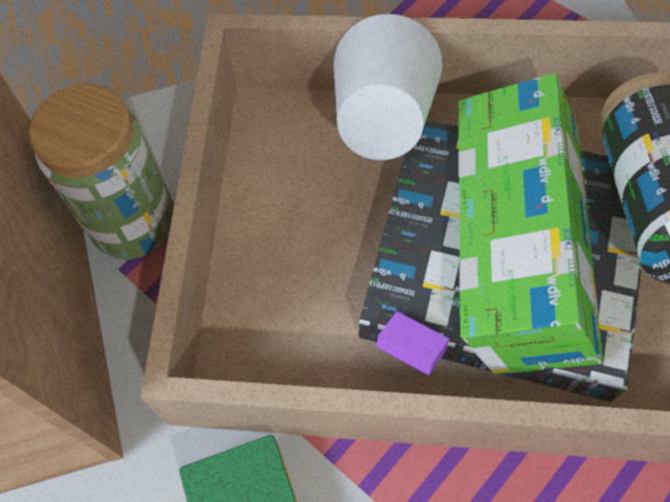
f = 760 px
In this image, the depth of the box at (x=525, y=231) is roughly 48 cm.
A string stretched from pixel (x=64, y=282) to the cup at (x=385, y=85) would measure 24 cm.
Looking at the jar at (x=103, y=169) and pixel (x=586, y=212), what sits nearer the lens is the jar at (x=103, y=169).
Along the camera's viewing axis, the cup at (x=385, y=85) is 49 cm out.
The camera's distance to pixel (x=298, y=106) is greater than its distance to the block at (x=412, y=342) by 15 cm.
